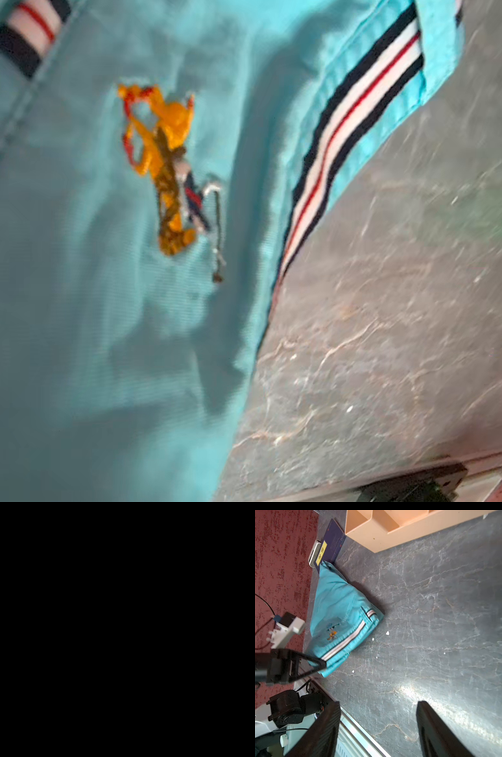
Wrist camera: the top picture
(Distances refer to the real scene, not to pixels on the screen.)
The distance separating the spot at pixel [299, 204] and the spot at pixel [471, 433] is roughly 48.3 cm.
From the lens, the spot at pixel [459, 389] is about 46.2 cm away.
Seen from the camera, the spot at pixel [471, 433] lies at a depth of 55.1 cm.
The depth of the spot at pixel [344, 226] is 24.3 cm.
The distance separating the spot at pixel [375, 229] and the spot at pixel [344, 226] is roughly 2.6 cm.
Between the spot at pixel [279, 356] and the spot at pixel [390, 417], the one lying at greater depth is the spot at pixel [390, 417].
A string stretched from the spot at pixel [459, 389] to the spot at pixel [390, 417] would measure 10.0 cm.
